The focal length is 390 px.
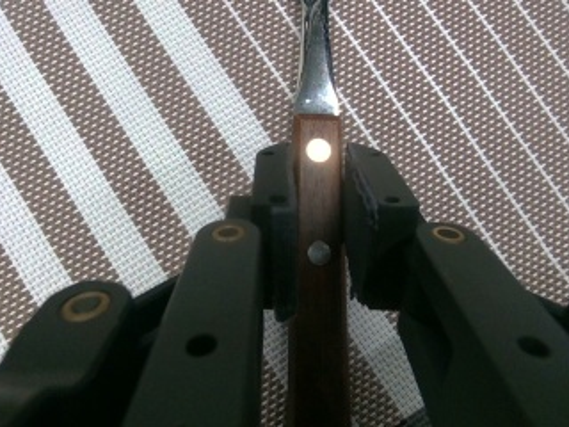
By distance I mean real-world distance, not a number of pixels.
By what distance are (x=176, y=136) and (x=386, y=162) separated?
0.058 meters

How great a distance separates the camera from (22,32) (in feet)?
0.364

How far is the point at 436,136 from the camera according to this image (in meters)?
0.111

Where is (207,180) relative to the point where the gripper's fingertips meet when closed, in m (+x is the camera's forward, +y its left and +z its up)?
(0.000, 0.028, 0.005)

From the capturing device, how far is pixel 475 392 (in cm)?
5.4

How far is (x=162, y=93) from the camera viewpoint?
11.0 cm

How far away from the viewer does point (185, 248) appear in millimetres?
106

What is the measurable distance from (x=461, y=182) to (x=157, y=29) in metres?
0.099

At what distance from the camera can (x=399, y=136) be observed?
111 millimetres

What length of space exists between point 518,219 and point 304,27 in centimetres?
8.3

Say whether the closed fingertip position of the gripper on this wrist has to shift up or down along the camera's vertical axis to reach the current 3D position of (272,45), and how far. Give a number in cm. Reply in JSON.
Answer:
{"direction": "up", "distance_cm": 4.4}

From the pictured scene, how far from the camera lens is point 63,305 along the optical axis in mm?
63

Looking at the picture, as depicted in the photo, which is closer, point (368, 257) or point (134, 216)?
point (368, 257)

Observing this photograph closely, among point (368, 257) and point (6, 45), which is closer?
point (368, 257)

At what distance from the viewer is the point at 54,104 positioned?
0.109 metres

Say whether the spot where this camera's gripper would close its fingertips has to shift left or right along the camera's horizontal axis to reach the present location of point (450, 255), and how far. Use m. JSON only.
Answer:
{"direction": "right", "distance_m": 0.024}

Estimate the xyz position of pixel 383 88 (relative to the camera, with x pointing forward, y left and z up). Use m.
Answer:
(0.112, -0.029, 0.037)

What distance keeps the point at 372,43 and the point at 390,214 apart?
6.3 cm

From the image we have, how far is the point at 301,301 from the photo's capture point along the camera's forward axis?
0.296ft

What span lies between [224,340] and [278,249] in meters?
0.029

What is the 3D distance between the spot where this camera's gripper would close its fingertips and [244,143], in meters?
0.024

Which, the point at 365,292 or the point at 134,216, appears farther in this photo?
the point at 134,216

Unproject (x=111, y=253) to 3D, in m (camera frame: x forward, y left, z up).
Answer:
(0.105, 0.047, -0.011)

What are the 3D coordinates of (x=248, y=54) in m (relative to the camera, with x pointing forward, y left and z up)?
(0.112, 0.011, 0.046)
